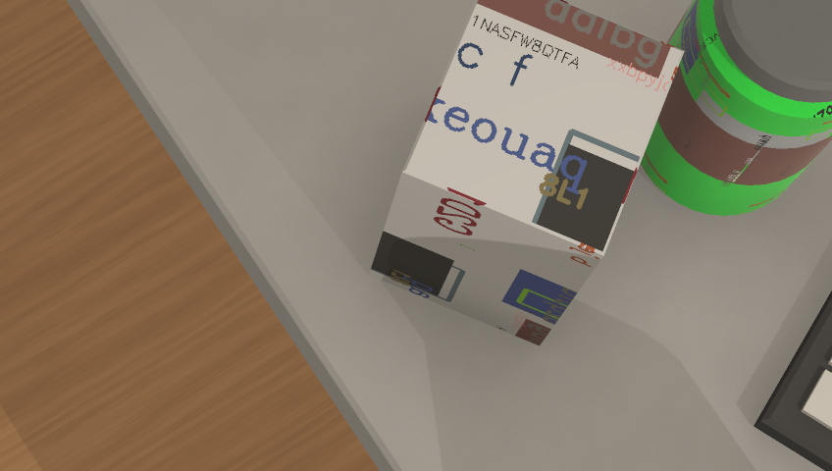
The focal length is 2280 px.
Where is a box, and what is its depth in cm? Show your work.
Position in the image: (524, 162)
Endpoints: (424, 120), (624, 203)
Size in pixels = sqrt((624 - 424)**2 + (203 - 120)**2) = 217 px
Physical size ~ 6.2 cm
Depth = focal length * physical size / size in pixels = 2280 * 6.2 / 217 = 65.1 cm
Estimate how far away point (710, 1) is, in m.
0.674
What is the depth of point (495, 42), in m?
0.657
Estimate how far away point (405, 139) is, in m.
0.777
